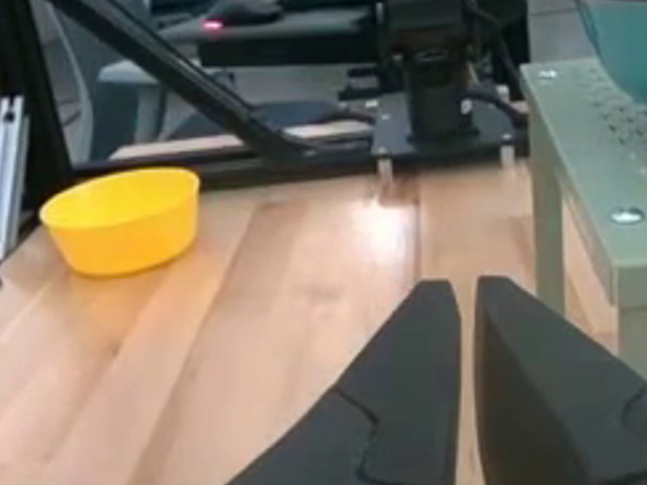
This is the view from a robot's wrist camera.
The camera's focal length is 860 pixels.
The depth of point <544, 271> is 46.2 centimeters.
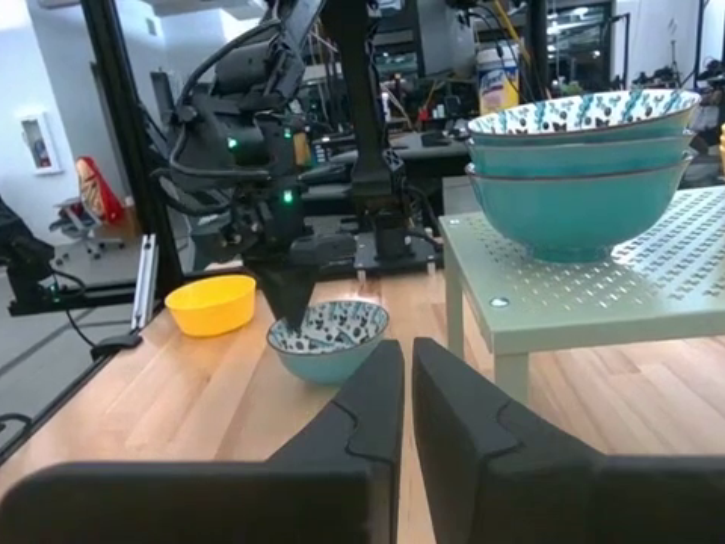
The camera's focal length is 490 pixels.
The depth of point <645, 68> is 466.9 centimeters.
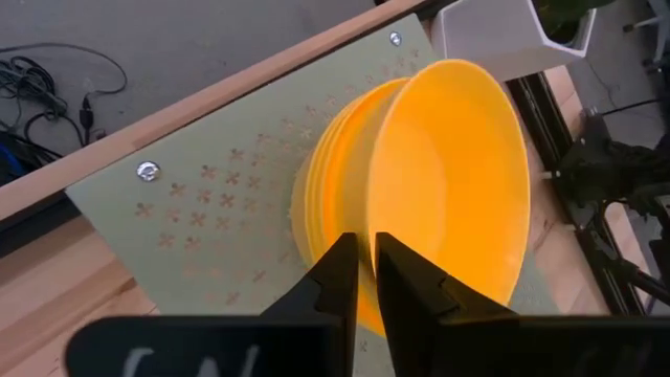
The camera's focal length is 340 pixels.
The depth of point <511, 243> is 17.4 centimeters.
